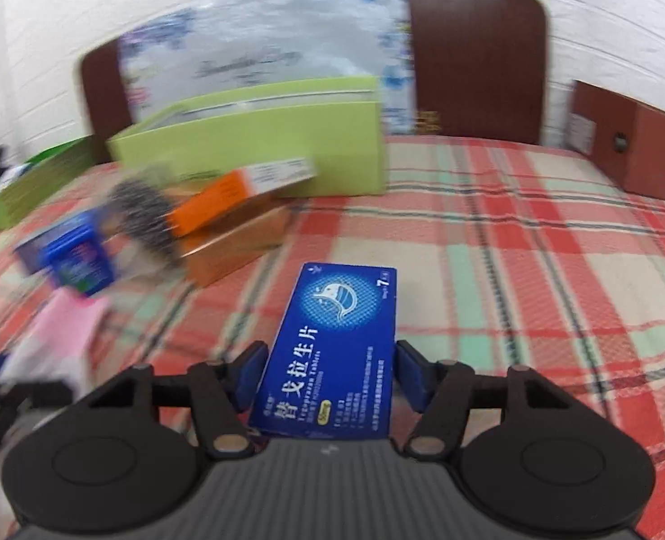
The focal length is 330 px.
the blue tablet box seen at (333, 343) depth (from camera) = 4.9 inches
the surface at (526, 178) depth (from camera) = 11.9 inches
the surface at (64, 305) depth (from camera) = 6.8 inches
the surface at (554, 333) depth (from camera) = 6.2 inches
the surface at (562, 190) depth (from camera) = 11.0 inches
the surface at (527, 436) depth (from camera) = 2.1 inches
